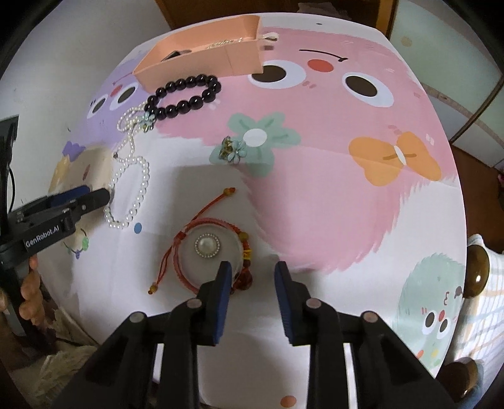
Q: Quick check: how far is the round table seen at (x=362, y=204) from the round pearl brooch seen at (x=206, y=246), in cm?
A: about 12.4 cm
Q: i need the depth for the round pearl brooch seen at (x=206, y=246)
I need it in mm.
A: about 142 mm
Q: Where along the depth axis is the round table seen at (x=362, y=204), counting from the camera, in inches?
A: about 5.2 in
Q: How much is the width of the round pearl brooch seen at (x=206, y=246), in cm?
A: about 2.1 cm
